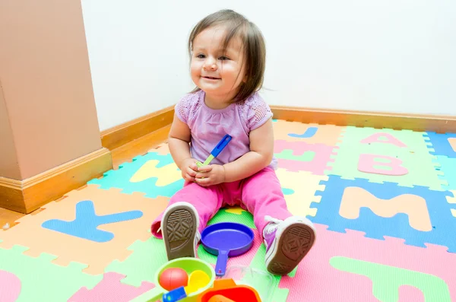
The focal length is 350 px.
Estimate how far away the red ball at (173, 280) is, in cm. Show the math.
Edge pixels: (158, 279), (188, 279)
Real span ≈ 4.6 cm
Span in pixels = 188 − 158 = 30 px
Depth = focal length × real span / span in pixels = 350 × 4.6 / 30 = 53.7 cm
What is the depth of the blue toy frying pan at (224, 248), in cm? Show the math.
Edge pixels: (223, 222), (223, 276)
Real span ≈ 11.0 cm
Span in pixels = 276 − 222 = 54 px
Depth = focal length × real span / span in pixels = 350 × 11.0 / 54 = 71.3 cm
